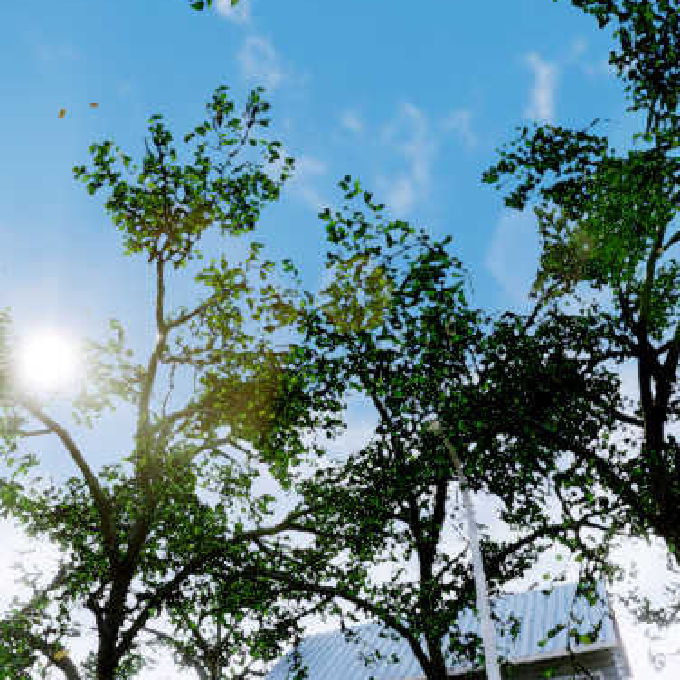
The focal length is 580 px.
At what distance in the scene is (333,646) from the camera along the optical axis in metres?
29.6

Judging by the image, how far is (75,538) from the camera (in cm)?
2088

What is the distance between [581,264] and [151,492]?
485 inches

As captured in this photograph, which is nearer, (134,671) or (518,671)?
(518,671)

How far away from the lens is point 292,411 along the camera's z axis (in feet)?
57.3

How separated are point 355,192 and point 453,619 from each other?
396 inches

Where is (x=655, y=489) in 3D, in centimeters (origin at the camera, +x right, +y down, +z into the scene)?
(667, 311, 1165)

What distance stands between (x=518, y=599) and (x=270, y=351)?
2099 cm

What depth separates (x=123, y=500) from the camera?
16735 mm

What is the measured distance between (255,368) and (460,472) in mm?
5132

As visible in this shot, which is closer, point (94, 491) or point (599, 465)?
point (599, 465)

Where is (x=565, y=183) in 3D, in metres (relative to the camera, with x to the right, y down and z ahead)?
(3.48, -2.42, 8.24)

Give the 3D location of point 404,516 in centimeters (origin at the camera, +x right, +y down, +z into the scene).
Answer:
(230, 568, 1974)

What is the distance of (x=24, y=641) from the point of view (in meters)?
12.1

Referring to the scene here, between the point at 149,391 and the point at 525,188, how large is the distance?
1114 cm

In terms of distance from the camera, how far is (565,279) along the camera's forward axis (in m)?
13.3

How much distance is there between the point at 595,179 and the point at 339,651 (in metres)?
27.4

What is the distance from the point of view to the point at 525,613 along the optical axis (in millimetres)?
25867

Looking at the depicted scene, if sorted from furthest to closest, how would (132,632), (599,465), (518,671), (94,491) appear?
(518,671), (94,491), (132,632), (599,465)

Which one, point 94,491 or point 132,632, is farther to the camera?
point 94,491

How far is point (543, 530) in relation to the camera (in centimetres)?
1635

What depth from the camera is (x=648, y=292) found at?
38.2 ft

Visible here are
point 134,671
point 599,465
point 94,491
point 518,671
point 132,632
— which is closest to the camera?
point 599,465
